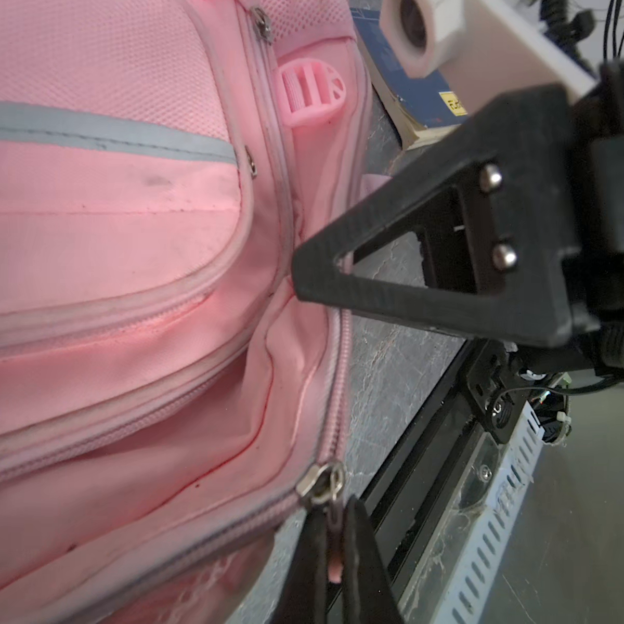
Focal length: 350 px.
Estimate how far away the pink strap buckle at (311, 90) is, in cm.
17.2
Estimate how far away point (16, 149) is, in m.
0.103
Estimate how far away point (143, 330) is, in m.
0.120
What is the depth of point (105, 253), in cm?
11.2
